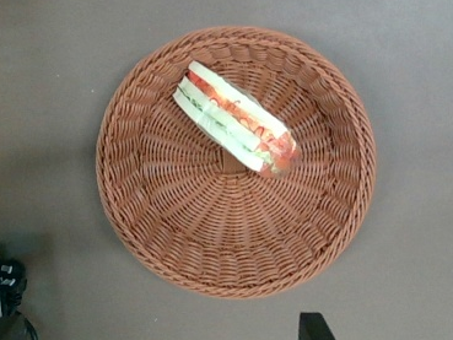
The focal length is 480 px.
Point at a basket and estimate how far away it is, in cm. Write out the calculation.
Position in the image: (203, 237)
Opposite edges: (96, 162), (375, 162)
Size in the image = 375 - 96 = 279 px
Actual size: about 29.2 cm
Depth = focal length * actual size / size in the image = 480 * 29.2 / 279 = 50.2 cm
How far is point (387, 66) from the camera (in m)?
0.535
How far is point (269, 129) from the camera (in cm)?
42.1
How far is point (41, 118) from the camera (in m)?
0.549
